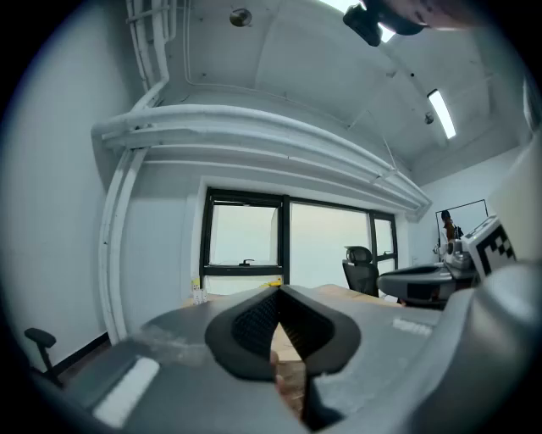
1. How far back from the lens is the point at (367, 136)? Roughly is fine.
159 cm.
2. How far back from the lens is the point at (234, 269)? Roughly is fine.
128 cm.
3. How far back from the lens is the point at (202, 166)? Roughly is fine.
111 cm.
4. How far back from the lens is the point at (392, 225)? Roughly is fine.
211 cm.
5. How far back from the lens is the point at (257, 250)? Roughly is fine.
144 cm.
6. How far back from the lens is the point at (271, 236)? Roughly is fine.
150 cm.
